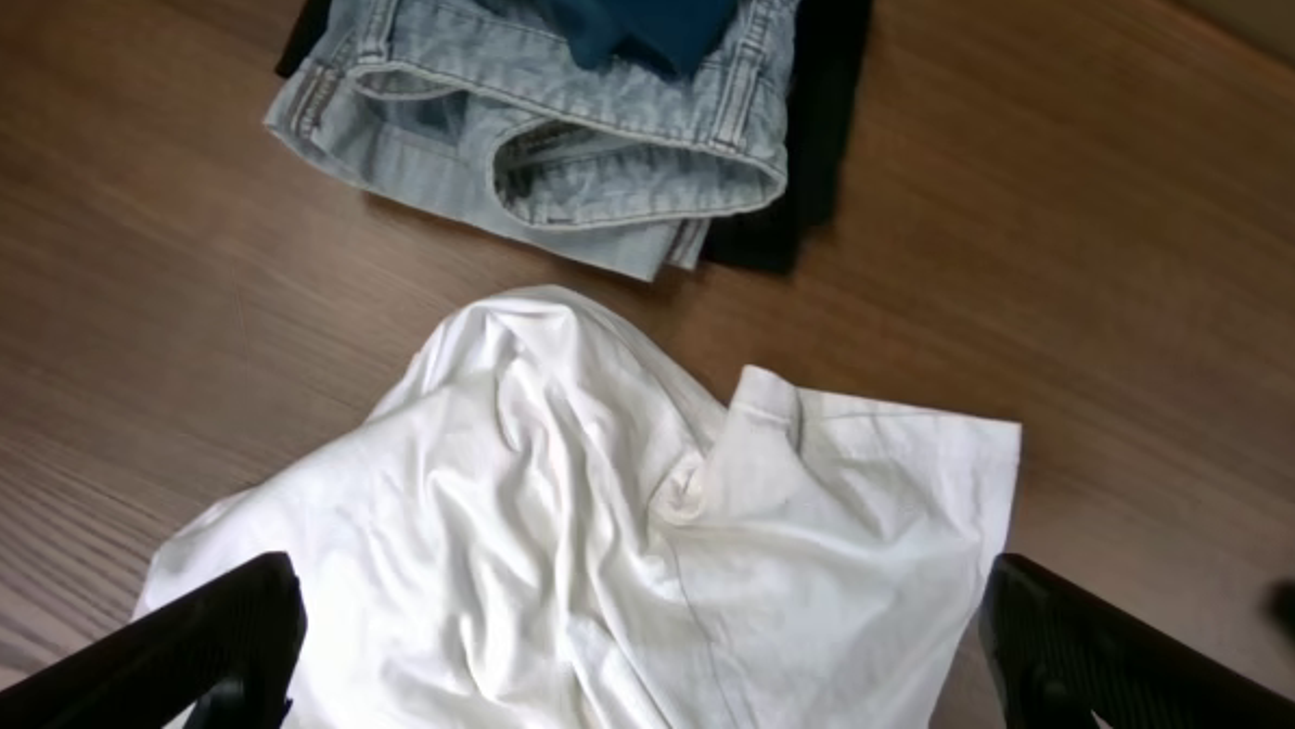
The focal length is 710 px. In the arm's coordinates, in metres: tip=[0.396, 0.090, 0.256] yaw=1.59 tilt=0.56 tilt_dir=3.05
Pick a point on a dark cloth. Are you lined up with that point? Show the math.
Dark cloth: pixel (755, 239)
Spot straight below the gripper: (610, 461)
Offset right in the picture ≈ 0.073 m
Offset up in the picture ≈ 0.111 m
Picture right, in the arm's axes = (cos(yaw), sin(yaw)) = (cos(1.59), sin(1.59)) = (-0.019, 1.000)
Picture up, in the arm's axes = (-sin(yaw), cos(yaw)) = (-1.000, -0.019)
Move = offset right × picture right + offset up × picture up = 0.073 × (-0.019, 1.000) + 0.111 × (-1.000, -0.019) = (-0.112, 0.071) m
New position = tip + move = (0.396, 0.090) + (-0.112, 0.071) = (0.284, 0.161) m
Distance to move = √((-0.112)² + 0.071²) = 0.133 m
Lined up (within 0.02 m)? 0.133 ≥ 0.02, so no
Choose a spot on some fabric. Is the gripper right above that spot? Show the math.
Fabric: pixel (595, 552)
Spot straight below the gripper: (610, 461)
Offset right in the picture ≈ -0.006 m
Offset up in the picture ≈ -0.041 m
Picture right, in the arm's axes = (cos(yaw), sin(yaw)) = (cos(1.59), sin(1.59)) = (-0.019, 1.000)
Picture up, in the arm's axes = (-sin(yaw), cos(yaw)) = (-1.000, -0.019)
Move = offset right × picture right + offset up × picture up = -0.006 × (-0.019, 1.000) + (-0.041) × (-1.000, -0.019) = (0.041, -0.005) m
New position = tip + move = (0.396, 0.090) + (0.041, -0.005) = (0.437, 0.085) m
Distance to move = √(0.041² + (-0.005)²) = 0.041 m
Lined up (within 0.02 m)? 0.041 ≥ 0.02, so no
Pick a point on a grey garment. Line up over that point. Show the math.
Grey garment: pixel (441, 107)
Spot straight below the gripper: (610, 461)
Offset right in the picture ≈ -0.079 m
Offset up in the picture ≈ 0.161 m
Picture right, in the arm's axes = (cos(yaw), sin(yaw)) = (cos(1.59), sin(1.59)) = (-0.019, 1.000)
Picture up, in the arm's axes = (-sin(yaw), cos(yaw)) = (-1.000, -0.019)
Move = offset right × picture right + offset up × picture up = -0.079 × (-0.019, 1.000) + 0.161 × (-1.000, -0.019) = (-0.159, -0.082) m
New position = tip + move = (0.396, 0.090) + (-0.159, -0.082) = (0.237, 0.008) m
Distance to move = √((-0.159)² + (-0.082)²) = 0.179 m
Lined up before moving (within 0.02 m)? 0.179 ≥ 0.02, so no
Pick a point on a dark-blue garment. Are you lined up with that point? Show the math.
Dark-blue garment: pixel (638, 3)
Spot straight below the gripper: (610, 461)
Offset right in the picture ≈ 0.008 m
Offset up in the picture ≈ 0.186 m
Picture right, in the arm's axes = (cos(yaw), sin(yaw)) = (cos(1.59), sin(1.59)) = (-0.019, 1.000)
Picture up, in the arm's axes = (-sin(yaw), cos(yaw)) = (-1.000, -0.019)
Move = offset right × picture right + offset up × picture up = 0.008 × (-0.019, 1.000) + 0.186 × (-1.000, -0.019) = (-0.186, 0.004) m
New position = tip + move = (0.396, 0.090) + (-0.186, 0.004) = (0.210, 0.094) m
Distance to move = √((-0.186)² + 0.004²) = 0.186 m
Lined up (within 0.02 m)? 0.186 ≥ 0.02, so no
